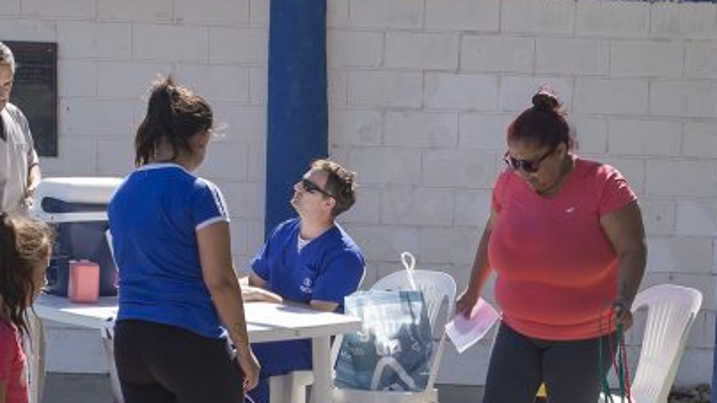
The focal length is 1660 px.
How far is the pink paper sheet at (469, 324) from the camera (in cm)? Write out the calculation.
Edges: (450, 343), (496, 308)
True size ≈ 24.6 cm
Size in the image = √((496 - 450)² + (343 - 308)²) = 58 px
Distance from the camera = focal length × true size / size in the image = 1660 × 24.6 / 58 = 704.1 cm
